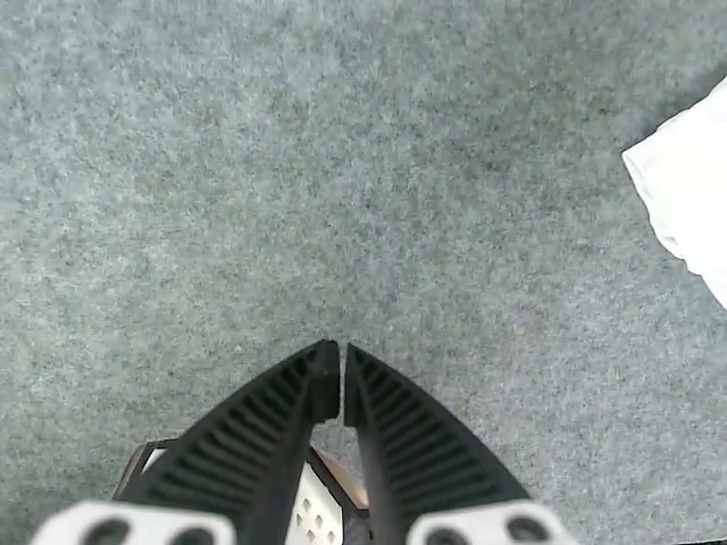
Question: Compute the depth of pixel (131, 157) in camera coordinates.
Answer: 0.216 metres.

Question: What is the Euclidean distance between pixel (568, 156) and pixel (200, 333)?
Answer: About 0.186 metres apart.

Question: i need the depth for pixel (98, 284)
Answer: Roughly 0.227 metres from the viewpoint.

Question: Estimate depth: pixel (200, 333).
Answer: About 0.235 metres.

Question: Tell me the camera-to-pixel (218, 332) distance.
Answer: The camera is 0.235 metres from pixel (218, 332).

